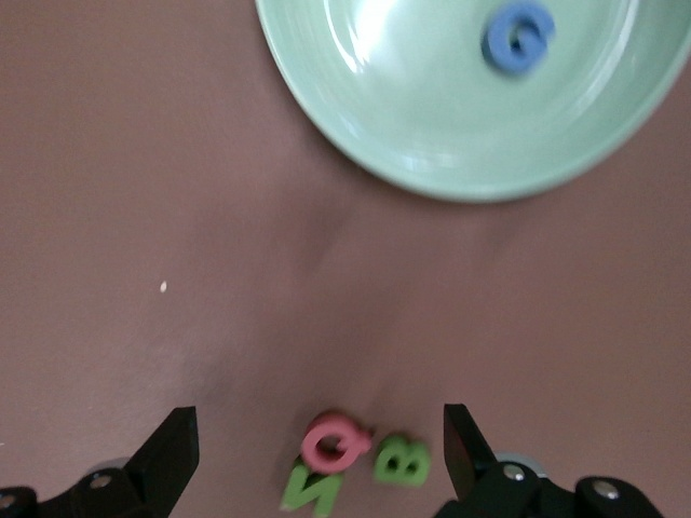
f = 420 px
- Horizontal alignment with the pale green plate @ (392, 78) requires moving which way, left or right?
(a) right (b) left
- (a) right
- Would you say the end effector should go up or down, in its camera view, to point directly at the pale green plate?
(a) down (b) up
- (b) up
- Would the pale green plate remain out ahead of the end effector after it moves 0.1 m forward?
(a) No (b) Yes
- (a) No
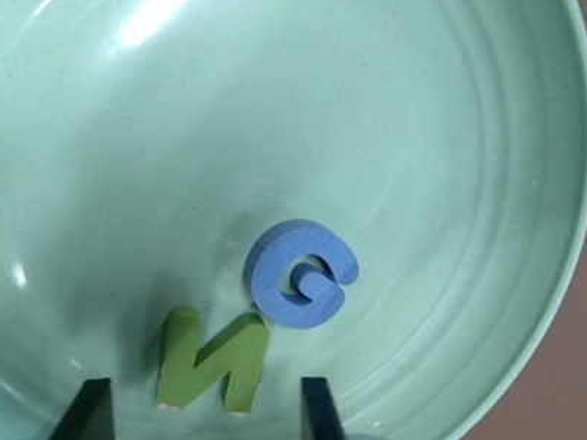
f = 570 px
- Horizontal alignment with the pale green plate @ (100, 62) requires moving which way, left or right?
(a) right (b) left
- (b) left
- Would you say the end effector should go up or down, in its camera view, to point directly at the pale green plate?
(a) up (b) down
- (a) up
